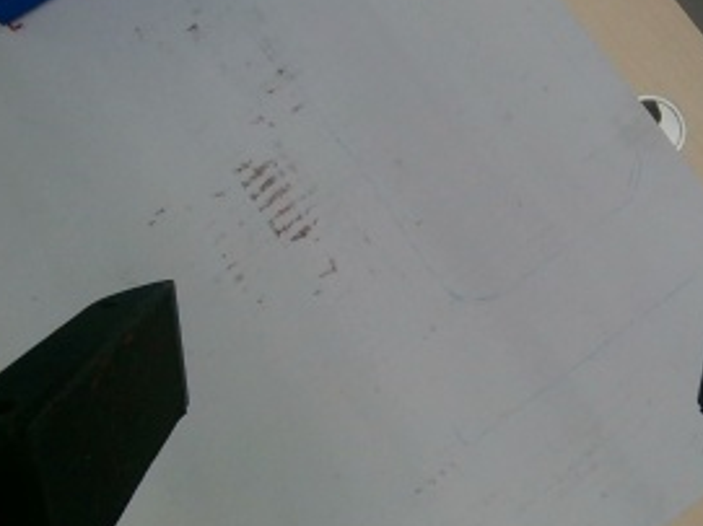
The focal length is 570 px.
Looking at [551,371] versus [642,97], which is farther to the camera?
[642,97]

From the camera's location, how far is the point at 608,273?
39.7cm

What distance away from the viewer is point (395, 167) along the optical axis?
416mm

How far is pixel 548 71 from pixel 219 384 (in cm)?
33.6

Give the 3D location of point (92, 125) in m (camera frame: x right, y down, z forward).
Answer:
(-0.192, -0.103, 0.435)

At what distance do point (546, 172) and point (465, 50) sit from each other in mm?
111

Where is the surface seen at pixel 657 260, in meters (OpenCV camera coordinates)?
(0.224, -0.002, 0.396)

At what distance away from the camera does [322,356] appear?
0.40 meters

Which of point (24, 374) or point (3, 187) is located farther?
point (3, 187)

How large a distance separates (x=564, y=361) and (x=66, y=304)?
0.36 m

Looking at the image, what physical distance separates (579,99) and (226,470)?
373mm

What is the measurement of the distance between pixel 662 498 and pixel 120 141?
46.8cm

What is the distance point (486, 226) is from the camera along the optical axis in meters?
0.41

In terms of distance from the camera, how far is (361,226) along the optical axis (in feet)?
1.35

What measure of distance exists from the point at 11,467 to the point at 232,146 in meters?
0.38

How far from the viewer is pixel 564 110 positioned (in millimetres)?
414

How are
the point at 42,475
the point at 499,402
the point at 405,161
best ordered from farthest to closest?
1. the point at 405,161
2. the point at 499,402
3. the point at 42,475

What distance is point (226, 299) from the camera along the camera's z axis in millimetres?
412

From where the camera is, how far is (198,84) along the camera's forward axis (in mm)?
433

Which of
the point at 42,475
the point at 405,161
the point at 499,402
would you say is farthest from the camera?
the point at 405,161

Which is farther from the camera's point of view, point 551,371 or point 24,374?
point 551,371

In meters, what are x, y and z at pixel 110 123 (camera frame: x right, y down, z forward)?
(-0.179, -0.105, 0.434)

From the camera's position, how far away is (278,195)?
419 mm
